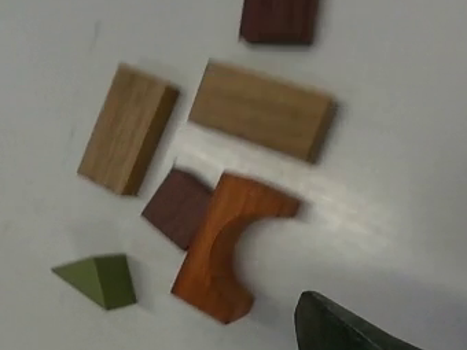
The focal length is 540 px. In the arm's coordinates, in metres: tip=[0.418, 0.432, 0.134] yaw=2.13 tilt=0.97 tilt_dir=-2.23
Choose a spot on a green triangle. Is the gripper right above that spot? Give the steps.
Green triangle: pixel (100, 276)
Going straight down, the gripper lands at: (260, 279)
Error right in the image: about -0.070 m
Error up in the image: about 0.001 m
Image right, in the arm's axes = (cos(yaw), sin(yaw)) = (cos(2.13), sin(2.13)) = (-0.531, 0.848)
Image up, in the arm's axes = (-sin(yaw), cos(yaw)) = (-0.848, -0.531)
Move = error right * image right + error up * image up = -0.070 * (-0.531, 0.848) + 0.001 * (-0.848, -0.531) = (0.036, -0.060) m
Goal = tip + move = (0.418, 0.432) + (0.036, -0.060) = (0.454, 0.372) m
Distance to move = sqrt(0.036^2 + (-0.060)^2) = 0.070 m
Lined up (within 0.02 m)? 0.070 >= 0.02, so no
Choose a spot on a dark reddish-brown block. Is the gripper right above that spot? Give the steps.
Dark reddish-brown block: pixel (177, 205)
Going straight down, the gripper lands at: (260, 279)
Error right in the image: about -0.035 m
Error up in the image: about 0.035 m
Image right, in the arm's axes = (cos(yaw), sin(yaw)) = (cos(2.13), sin(2.13)) = (-0.531, 0.848)
Image up, in the arm's axes = (-sin(yaw), cos(yaw)) = (-0.848, -0.531)
Move = error right * image right + error up * image up = -0.035 * (-0.531, 0.848) + 0.035 * (-0.848, -0.531) = (-0.011, -0.048) m
Goal = tip + move = (0.418, 0.432) + (-0.011, -0.048) = (0.407, 0.384) m
Distance to move = sqrt((-0.011)^2 + (-0.048)^2) = 0.049 m
Lined up (within 0.02 m)? 0.049 >= 0.02, so no
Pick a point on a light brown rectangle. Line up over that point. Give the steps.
Light brown rectangle: pixel (140, 100)
Going straight down, the gripper lands at: (260, 279)
Error right in the image: about -0.054 m
Error up in the image: about 0.086 m
Image right, in the arm's axes = (cos(yaw), sin(yaw)) = (cos(2.13), sin(2.13)) = (-0.531, 0.848)
Image up, in the arm's axes = (-sin(yaw), cos(yaw)) = (-0.848, -0.531)
Move = error right * image right + error up * image up = -0.054 * (-0.531, 0.848) + 0.086 * (-0.848, -0.531) = (-0.044, -0.091) m
Goal = tip + move = (0.418, 0.432) + (-0.044, -0.091) = (0.374, 0.341) m
Distance to move = sqrt((-0.044)^2 + (-0.091)^2) = 0.101 m
Lined up to begin with (within 0.02 m)? 0.101 >= 0.02, so no
